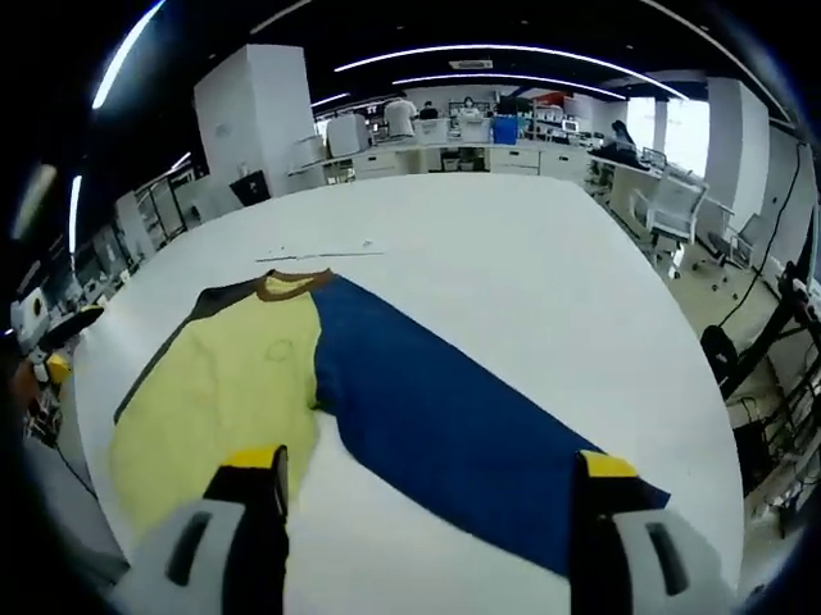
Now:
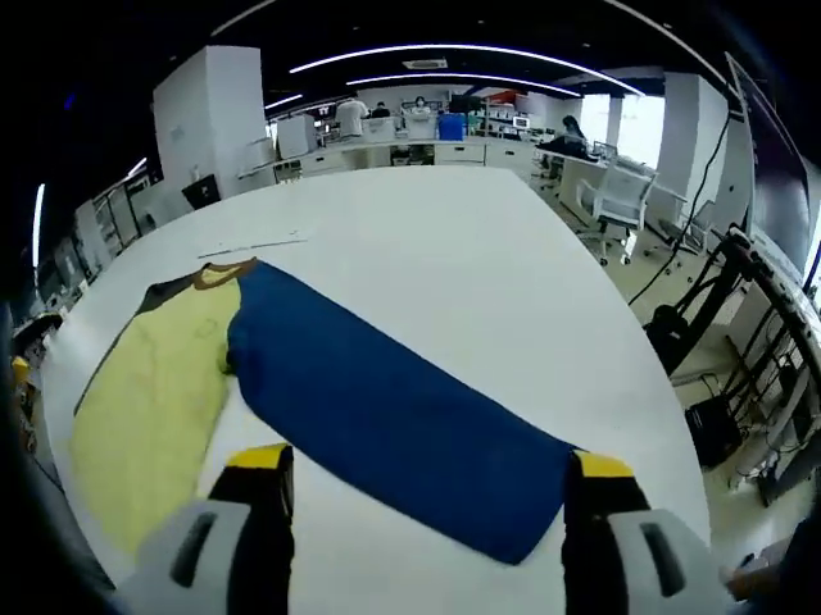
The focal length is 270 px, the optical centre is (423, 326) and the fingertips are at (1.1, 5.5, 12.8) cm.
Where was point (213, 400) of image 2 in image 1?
[303, 440]
